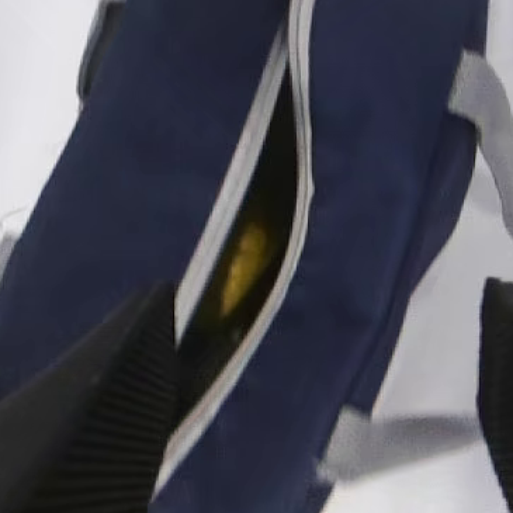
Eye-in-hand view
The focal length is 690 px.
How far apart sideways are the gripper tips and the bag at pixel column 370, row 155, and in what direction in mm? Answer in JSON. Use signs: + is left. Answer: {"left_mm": -15}
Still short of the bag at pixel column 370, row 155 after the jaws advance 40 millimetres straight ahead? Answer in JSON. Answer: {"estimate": true}
